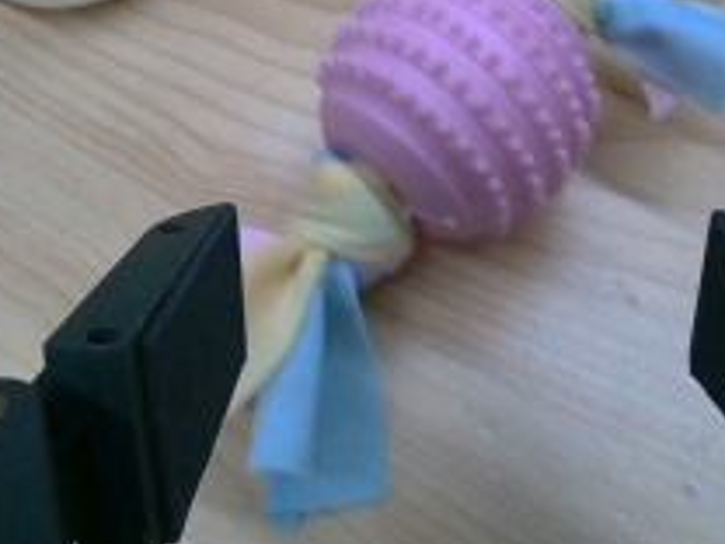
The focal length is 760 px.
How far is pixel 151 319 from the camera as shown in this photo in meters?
0.073

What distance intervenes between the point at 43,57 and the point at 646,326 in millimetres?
174

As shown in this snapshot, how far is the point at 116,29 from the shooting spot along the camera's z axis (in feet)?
0.703

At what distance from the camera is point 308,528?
0.154m

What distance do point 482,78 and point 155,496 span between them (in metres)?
0.090

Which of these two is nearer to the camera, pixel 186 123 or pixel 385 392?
pixel 385 392

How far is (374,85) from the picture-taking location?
0.450ft

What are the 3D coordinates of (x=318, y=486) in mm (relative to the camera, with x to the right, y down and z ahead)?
(-8, 42, 153)

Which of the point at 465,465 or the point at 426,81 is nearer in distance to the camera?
the point at 426,81

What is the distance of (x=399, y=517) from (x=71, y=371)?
0.098 meters

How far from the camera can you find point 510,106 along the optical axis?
0.134 m

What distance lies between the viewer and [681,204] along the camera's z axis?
0.175 meters

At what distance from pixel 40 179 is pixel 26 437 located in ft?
0.481

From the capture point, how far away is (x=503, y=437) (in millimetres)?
157

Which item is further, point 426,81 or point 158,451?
point 426,81

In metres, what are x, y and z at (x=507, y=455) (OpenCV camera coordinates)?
(0.030, 0.037, 0.156)

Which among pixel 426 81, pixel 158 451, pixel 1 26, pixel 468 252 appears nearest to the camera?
pixel 158 451

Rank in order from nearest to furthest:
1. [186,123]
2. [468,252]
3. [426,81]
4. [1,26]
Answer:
[426,81], [468,252], [186,123], [1,26]

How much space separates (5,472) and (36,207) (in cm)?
14.5

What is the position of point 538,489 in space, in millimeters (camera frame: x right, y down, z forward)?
(36, 44, 153)

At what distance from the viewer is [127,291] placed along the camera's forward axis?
7.9 centimetres

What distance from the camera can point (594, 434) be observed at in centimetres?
15.6

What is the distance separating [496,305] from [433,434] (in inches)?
1.26
